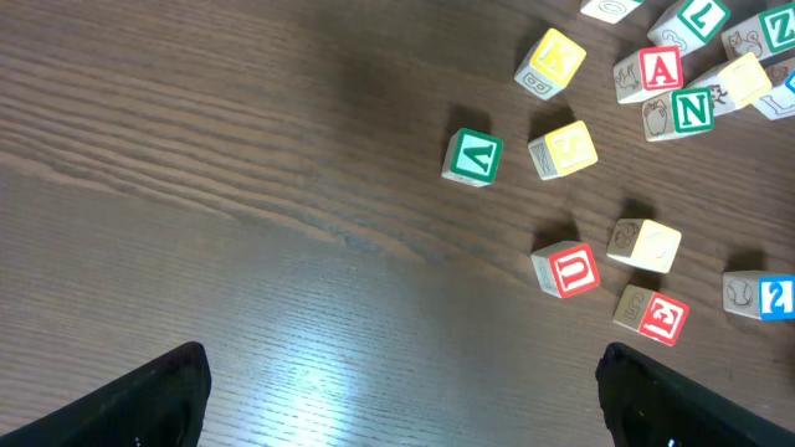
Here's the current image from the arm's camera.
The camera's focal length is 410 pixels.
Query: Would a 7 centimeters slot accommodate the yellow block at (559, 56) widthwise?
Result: yes
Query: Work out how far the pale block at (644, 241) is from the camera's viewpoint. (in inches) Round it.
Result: 11 inches
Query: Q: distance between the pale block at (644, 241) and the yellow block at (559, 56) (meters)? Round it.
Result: 0.14 meters
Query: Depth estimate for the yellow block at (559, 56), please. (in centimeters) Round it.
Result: 26 centimeters
